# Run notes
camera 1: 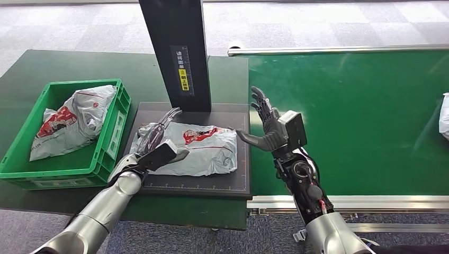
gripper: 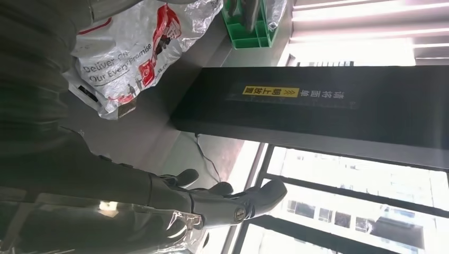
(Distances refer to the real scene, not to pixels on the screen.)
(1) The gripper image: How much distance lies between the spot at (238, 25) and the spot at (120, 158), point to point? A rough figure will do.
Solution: 43 centimeters
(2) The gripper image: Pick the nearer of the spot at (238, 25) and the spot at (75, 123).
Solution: the spot at (75, 123)
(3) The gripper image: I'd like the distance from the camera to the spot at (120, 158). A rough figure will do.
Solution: 32 centimeters
